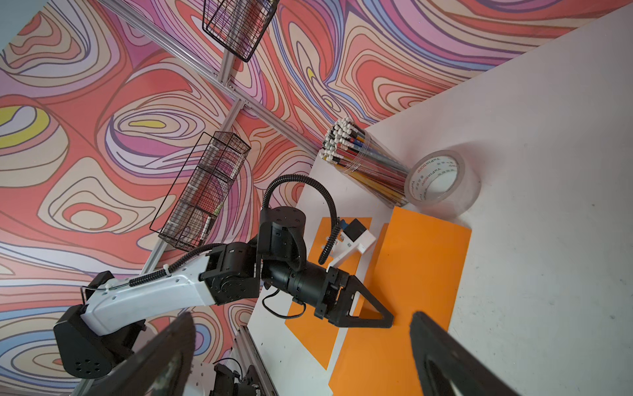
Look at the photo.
(1) Tell me the distance from the camera to the point at x=371, y=99. Use cm.
Solution: 63.3 cm
(2) Length of the straight line joining the point at x=268, y=41 and the point at x=187, y=41? Use cm.
Solution: 33.1 cm
(3) Could you estimate how far the point at x=193, y=234 is from the camera? Use cm.
Solution: 75.3 cm
(4) Along the camera's optical axis, how much farther is the point at x=187, y=41 than the point at x=532, y=225? Use cm.
Solution: 48.3 cm
(5) Tell me which of the point at x=484, y=106 and the point at x=249, y=324 is more distant from the lens.
Solution: the point at x=249, y=324
(6) How far is the point at x=268, y=41 from where the picture was taken? Use cm.
Solution: 62.4 cm
